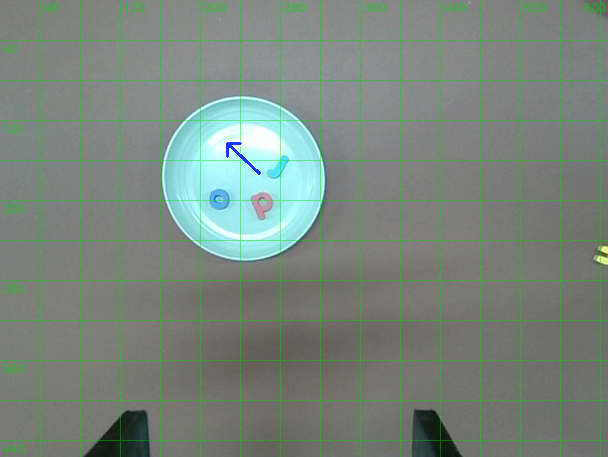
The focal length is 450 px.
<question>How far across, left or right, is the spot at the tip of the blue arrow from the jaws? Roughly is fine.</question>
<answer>Left 9 centimetres</answer>
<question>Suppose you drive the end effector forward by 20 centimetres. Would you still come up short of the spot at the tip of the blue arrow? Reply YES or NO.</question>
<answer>YES</answer>
